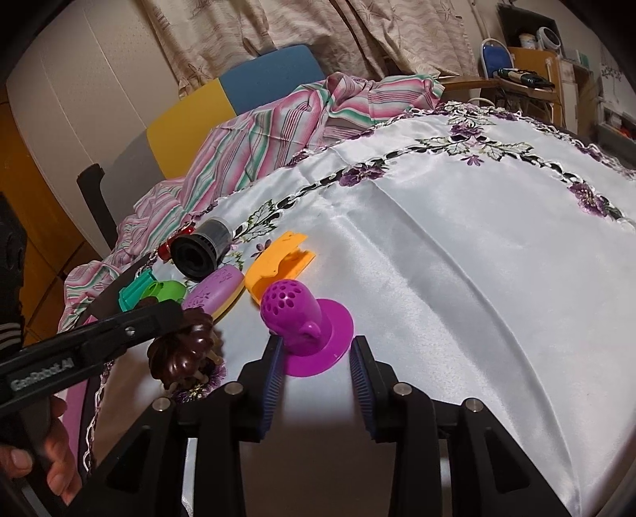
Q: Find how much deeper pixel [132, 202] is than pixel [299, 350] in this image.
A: Around 69.2cm
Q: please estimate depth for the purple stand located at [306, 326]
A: Around 12.4cm
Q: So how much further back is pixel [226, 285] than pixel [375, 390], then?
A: Around 11.4cm
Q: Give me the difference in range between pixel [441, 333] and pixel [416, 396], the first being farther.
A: Around 4.1cm
